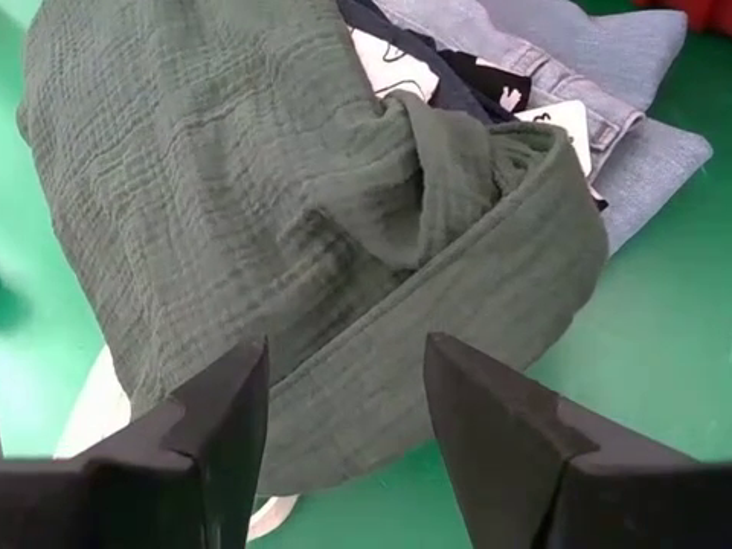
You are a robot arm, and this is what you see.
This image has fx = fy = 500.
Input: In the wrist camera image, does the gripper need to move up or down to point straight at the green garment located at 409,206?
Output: up
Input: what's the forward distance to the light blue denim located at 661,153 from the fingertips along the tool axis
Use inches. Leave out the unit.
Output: 5.1
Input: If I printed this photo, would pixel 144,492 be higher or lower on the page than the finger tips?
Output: Lower.
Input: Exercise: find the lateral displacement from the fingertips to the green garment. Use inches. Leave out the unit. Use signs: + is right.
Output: +0.9
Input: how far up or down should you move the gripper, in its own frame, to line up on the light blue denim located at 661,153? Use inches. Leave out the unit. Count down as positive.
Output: -1.2
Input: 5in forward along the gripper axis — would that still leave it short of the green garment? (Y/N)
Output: N.
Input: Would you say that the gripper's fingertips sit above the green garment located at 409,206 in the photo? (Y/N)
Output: N.
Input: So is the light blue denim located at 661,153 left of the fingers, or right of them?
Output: right
